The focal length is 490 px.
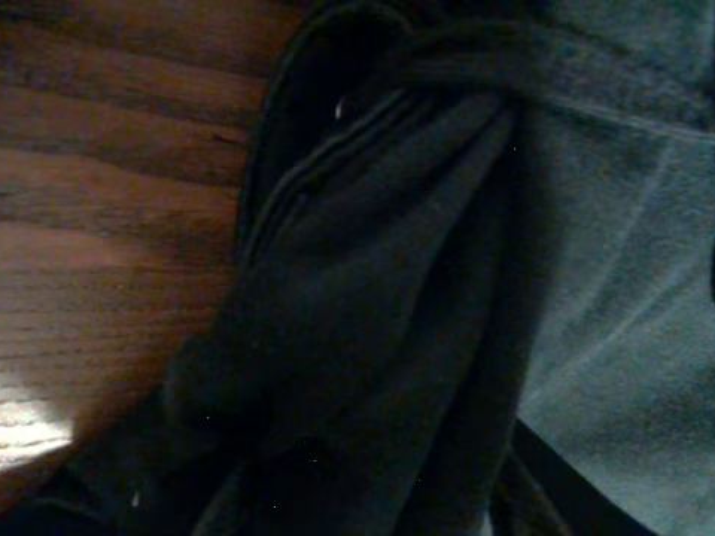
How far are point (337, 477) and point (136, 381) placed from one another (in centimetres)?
4.4

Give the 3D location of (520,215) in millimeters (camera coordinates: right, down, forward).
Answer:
(31, -10, 90)

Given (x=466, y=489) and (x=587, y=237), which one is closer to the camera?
(x=466, y=489)

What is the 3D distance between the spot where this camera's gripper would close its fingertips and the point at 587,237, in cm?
6.5

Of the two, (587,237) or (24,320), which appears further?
(587,237)

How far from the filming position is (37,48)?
2.81 inches

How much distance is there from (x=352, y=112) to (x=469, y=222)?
2.9 centimetres

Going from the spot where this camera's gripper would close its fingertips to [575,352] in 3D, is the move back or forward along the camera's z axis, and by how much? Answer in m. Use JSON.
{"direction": "forward", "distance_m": 0.029}

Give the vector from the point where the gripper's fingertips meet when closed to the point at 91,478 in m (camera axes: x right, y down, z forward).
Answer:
(-0.054, 0.008, 0.001)

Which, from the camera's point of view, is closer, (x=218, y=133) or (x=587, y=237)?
(x=218, y=133)

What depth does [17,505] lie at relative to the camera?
3.78 inches

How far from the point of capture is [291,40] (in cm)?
8.3

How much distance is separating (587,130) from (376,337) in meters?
0.06

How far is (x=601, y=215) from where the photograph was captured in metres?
0.10

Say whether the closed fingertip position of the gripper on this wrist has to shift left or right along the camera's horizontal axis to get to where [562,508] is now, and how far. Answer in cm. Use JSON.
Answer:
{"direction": "right", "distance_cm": 2.6}

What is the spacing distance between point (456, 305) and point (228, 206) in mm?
45

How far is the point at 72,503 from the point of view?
0.316 feet

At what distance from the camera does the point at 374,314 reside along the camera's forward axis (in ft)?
0.28

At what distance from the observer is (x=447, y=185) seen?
86mm

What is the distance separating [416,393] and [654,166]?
0.243 feet

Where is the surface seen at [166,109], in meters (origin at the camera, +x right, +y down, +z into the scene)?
(-0.032, -0.026, 0.080)

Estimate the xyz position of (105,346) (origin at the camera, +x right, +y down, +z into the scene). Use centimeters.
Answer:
(-4.7, 1.5, 9.1)

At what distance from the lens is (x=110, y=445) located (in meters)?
0.10

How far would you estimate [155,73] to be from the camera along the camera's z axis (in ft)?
0.26
